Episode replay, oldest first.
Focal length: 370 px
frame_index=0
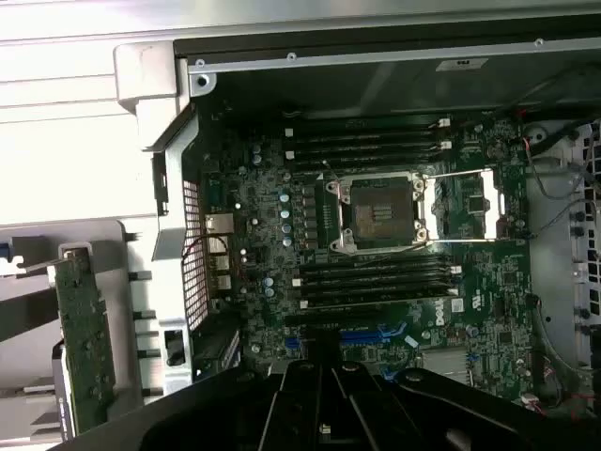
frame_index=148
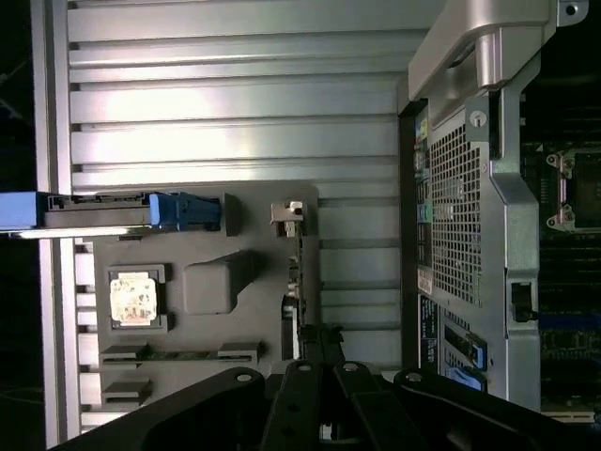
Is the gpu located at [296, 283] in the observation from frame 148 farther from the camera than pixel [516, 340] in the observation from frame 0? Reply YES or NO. NO
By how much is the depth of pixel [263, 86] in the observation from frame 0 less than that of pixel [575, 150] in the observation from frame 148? 80 millimetres
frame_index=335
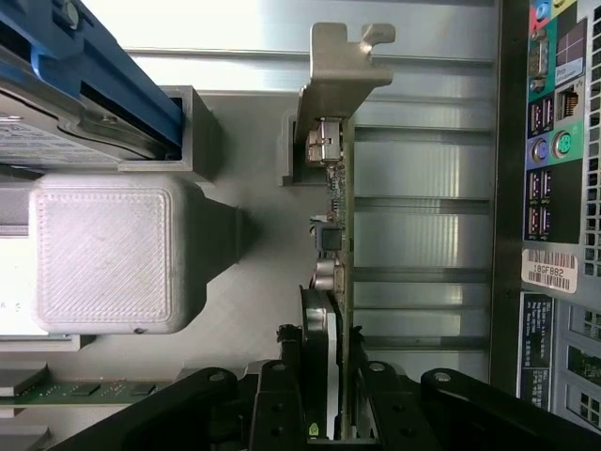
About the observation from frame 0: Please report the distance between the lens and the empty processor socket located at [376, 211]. 350 millimetres
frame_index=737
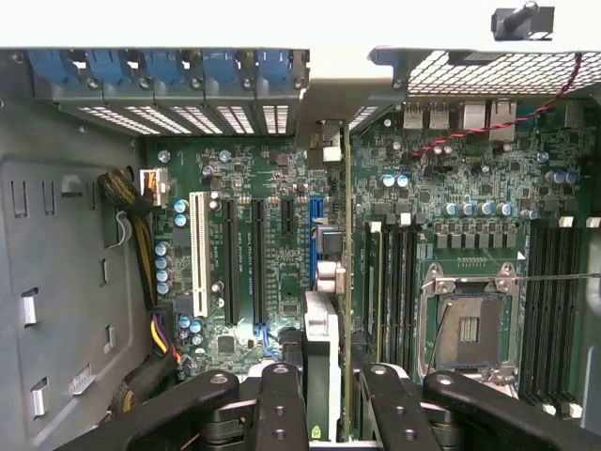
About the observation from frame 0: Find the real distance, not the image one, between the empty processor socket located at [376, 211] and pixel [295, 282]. 101 millimetres
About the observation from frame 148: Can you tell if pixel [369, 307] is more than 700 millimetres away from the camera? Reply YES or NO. NO
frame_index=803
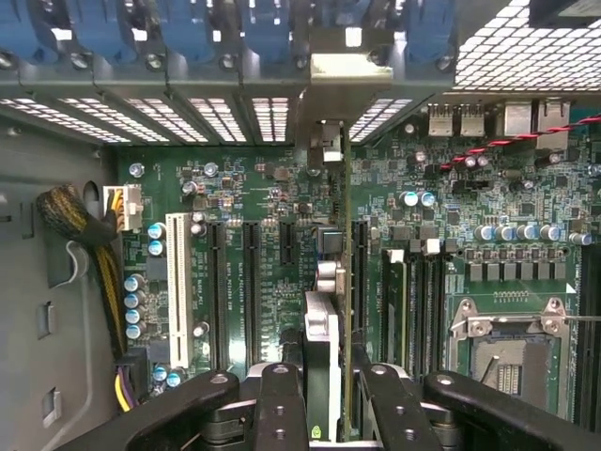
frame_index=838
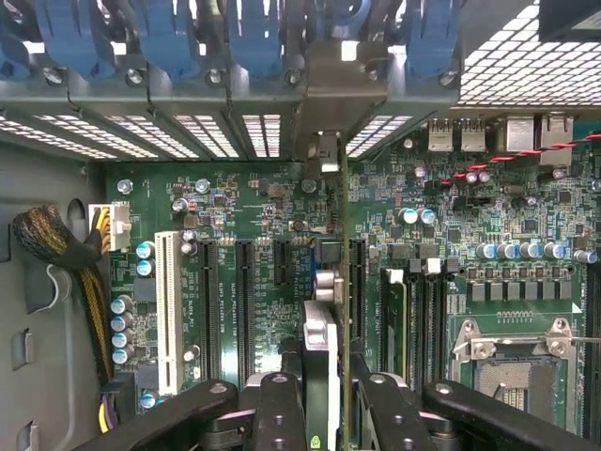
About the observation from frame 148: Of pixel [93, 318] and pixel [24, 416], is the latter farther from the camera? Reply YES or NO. YES
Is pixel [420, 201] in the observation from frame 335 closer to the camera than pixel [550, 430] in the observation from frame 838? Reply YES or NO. NO
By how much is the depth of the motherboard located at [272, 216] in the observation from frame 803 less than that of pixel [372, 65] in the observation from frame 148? 133 millimetres
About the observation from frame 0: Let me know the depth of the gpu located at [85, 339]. 310 millimetres
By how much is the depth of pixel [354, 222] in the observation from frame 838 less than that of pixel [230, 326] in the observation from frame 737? 61 millimetres
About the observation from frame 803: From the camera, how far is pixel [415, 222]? 218 millimetres
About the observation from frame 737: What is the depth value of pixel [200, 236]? 248 millimetres
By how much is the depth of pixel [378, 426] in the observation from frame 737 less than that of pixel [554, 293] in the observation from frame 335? 93 millimetres
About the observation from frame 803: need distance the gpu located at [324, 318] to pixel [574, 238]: 182 millimetres
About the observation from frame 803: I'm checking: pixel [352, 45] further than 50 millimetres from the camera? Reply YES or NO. YES
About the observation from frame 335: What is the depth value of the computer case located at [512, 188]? 194 millimetres
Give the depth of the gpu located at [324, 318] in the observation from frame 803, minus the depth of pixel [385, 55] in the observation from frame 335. -74 millimetres
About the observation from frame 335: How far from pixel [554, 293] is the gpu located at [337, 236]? 116 millimetres
